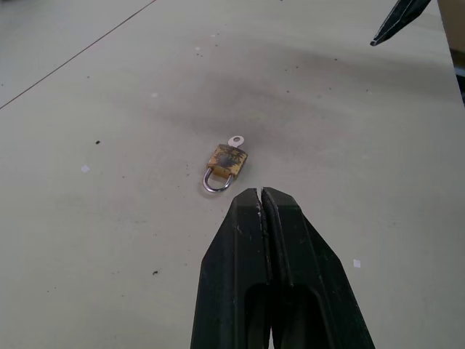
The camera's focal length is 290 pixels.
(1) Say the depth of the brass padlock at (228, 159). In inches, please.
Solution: Approximately 7.9 inches.
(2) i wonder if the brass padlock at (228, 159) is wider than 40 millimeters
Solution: Nope.
